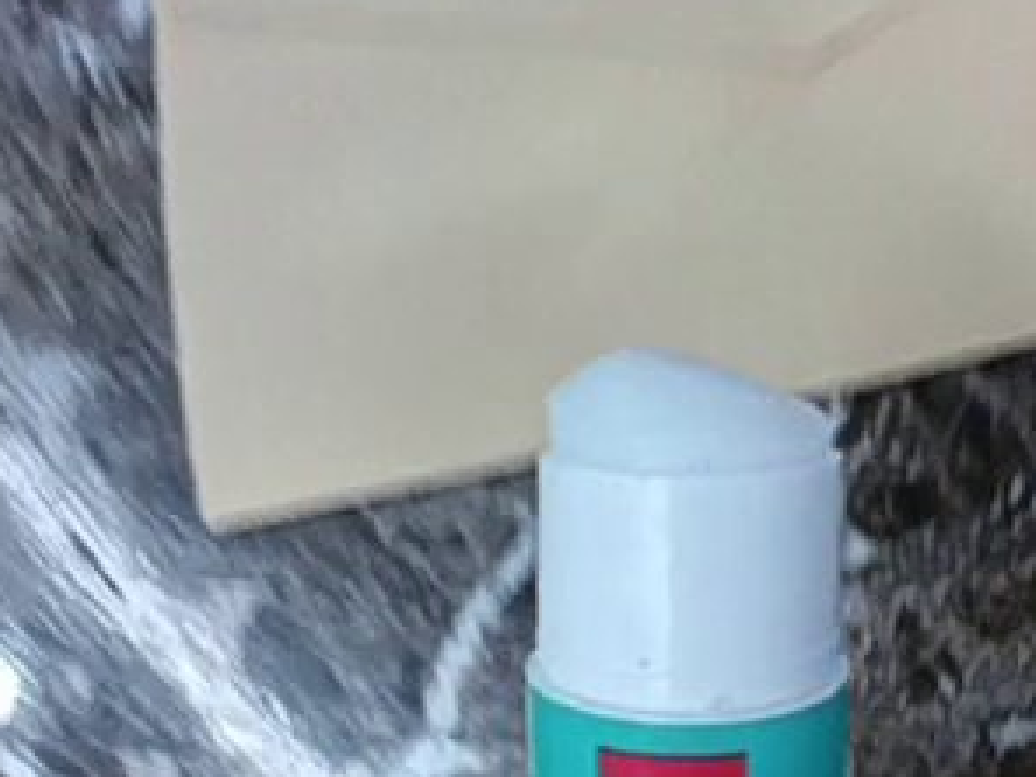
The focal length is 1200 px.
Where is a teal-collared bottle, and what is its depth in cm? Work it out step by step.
Pixel: (691, 684)
Opposite edges: (533, 740), (845, 740)
Size in pixels = 845 − 533 = 312 px
Actual size ≈ 2.1 cm
Depth = focal length × actual size / size in pixels = 1200 × 2.1 / 312 = 8.1 cm
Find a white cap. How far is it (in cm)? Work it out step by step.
Pixel: (691, 481)
Opposite edges: (689, 358), (689, 715)
Size in pixels = 715 − 358 = 357 px
Actual size ≈ 2.4 cm
Depth = focal length × actual size / size in pixels = 1200 × 2.4 / 357 = 8.1 cm
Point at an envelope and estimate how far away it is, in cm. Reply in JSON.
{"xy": [901, 61], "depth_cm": 18.7}
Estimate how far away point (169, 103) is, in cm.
19.7
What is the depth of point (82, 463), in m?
0.185
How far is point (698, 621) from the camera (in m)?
0.075
